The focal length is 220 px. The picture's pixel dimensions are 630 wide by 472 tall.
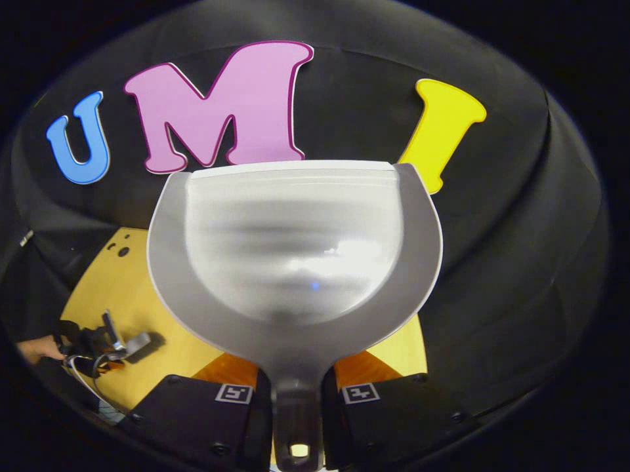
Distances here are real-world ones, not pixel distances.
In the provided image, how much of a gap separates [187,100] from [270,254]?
1.223ft

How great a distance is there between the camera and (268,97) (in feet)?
0.93

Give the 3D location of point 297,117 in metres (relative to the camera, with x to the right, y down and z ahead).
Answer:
(-0.025, -0.242, 0.322)

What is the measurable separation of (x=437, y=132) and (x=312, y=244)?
38.5 cm

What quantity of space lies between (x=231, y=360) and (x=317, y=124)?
1.300ft

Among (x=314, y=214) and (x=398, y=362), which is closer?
(x=314, y=214)

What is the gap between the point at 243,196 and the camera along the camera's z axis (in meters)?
0.15

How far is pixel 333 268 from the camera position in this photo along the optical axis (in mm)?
150

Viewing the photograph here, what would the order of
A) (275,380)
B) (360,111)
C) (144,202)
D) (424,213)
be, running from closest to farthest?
(275,380) < (424,213) < (360,111) < (144,202)

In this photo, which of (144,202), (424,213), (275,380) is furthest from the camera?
(144,202)

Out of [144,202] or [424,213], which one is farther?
[144,202]

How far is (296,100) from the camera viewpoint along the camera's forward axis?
0.29 metres

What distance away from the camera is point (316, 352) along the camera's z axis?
0.345ft

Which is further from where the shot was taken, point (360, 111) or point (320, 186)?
point (360, 111)

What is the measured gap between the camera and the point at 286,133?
1.141 feet

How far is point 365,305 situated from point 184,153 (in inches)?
18.02

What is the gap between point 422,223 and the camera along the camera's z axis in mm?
143

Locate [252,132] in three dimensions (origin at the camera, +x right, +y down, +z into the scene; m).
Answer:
(-0.111, -0.224, 0.339)

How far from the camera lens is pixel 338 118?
323 millimetres

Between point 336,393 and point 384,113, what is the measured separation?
424 mm

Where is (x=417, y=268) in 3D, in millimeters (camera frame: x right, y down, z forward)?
(71, 25, 132)

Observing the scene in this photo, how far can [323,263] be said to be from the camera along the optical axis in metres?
0.15

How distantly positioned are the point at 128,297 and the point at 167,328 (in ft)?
0.62
